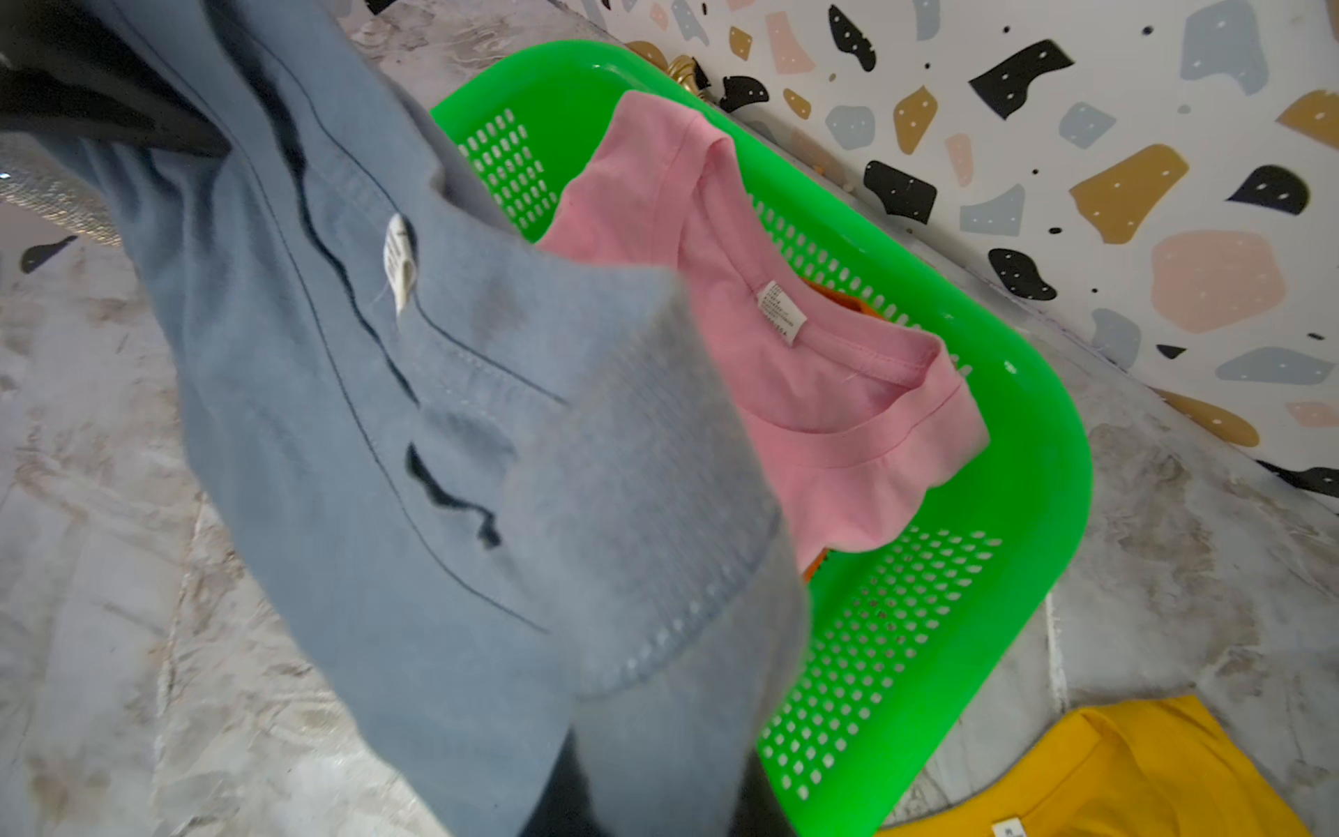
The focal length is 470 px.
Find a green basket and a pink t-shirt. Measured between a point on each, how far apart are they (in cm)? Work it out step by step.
Green basket: pixel (923, 608), depth: about 20.5 cm
Pink t-shirt: pixel (858, 408), depth: about 23.5 cm
Difference in the image plane: about 8.3 cm
Depth difference = 23.5 - 20.5 = 3.0 cm
Distance = sqrt(difference in the image plane^2 + depth difference^2) = sqrt(8.3^2 + 3.0^2) = 8.8 cm
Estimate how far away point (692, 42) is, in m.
0.39
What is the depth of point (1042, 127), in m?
0.26
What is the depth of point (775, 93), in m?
0.37
